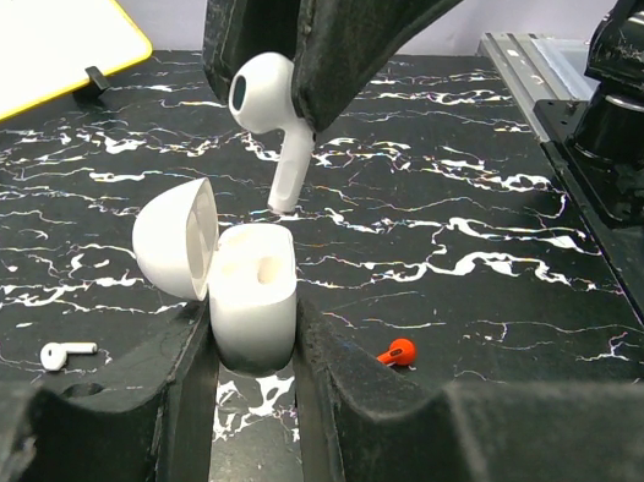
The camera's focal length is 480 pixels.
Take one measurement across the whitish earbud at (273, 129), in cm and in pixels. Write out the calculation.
True size ~ 3.2 cm
Edges: (253, 58), (295, 204)
Apparent size = sqrt((295 - 253)**2 + (204 - 58)**2) = 152 px
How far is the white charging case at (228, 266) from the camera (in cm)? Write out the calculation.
True size ~ 4.7 cm
Edges: (163, 193), (293, 338)
Apparent size = sqrt((293 - 163)**2 + (338 - 193)**2) = 195 px
Depth = focal length * true size / apparent size = 480 * 4.7 / 195 = 11.6 cm
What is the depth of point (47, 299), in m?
0.339
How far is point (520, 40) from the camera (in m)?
0.642
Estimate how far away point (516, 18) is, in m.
0.637
